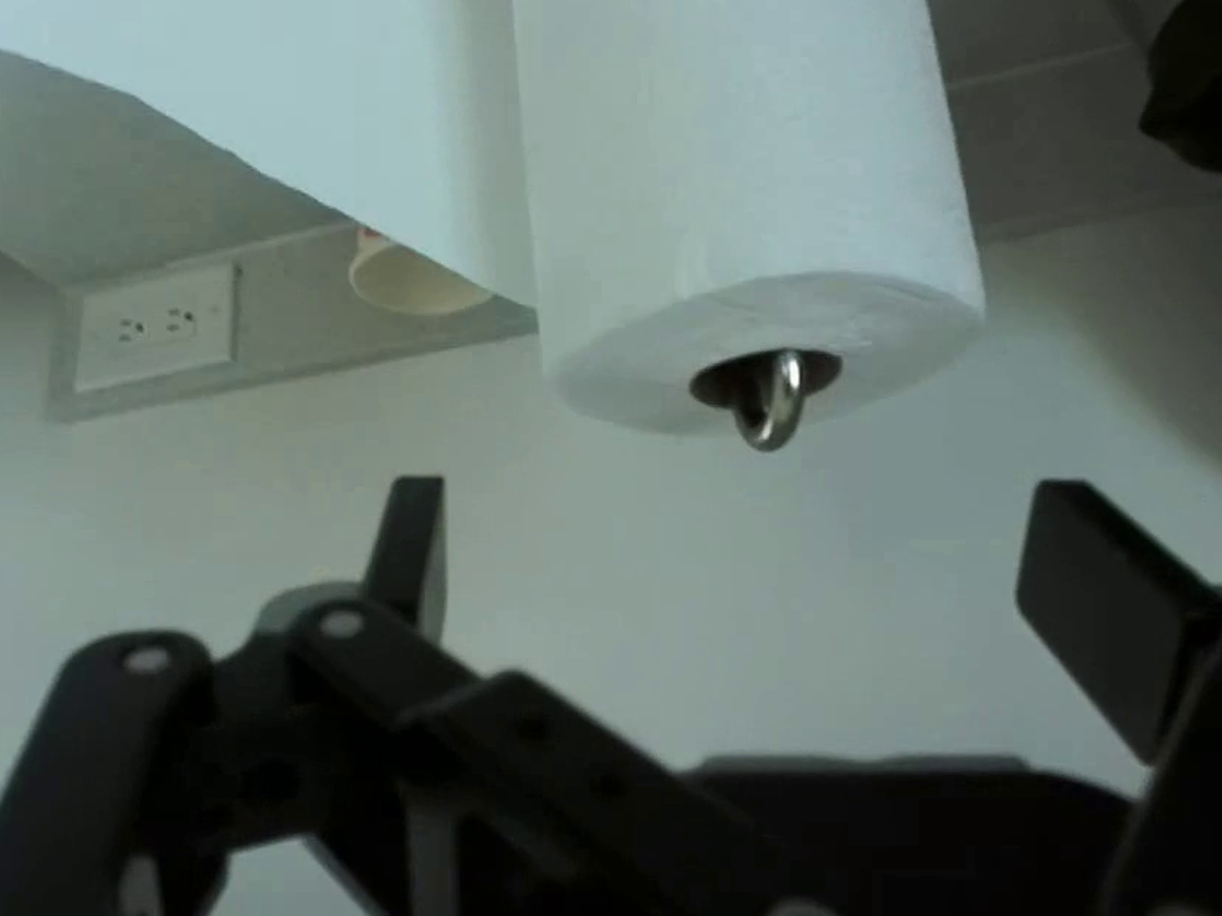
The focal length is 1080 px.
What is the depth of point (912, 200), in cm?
27.2
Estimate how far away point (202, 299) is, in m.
0.76
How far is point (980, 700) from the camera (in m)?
0.56
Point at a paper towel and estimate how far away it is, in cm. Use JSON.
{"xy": [744, 183], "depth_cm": 26.2}
